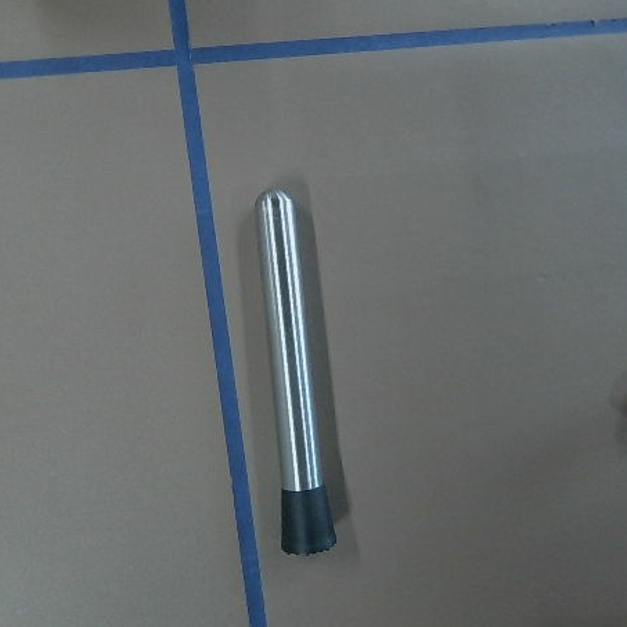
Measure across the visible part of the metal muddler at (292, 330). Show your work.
Physical size ≈ 20.7 cm
Endpoints: (282, 192), (309, 552)
Size in the image = √((309 − 282)² + (552 − 192)²) = 361 px
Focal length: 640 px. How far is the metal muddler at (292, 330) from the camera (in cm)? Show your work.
Distance = focal length × physical size / size in the image = 640 × 20.7 / 361 = 36.7 cm
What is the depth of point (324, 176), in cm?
39.4
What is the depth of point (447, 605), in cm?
39.8
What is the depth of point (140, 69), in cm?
38.0
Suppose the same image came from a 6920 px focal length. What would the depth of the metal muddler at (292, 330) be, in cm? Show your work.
Distance = focal length × physical size / size in the image = 6920 × 20.7 / 361 = 396.8 cm
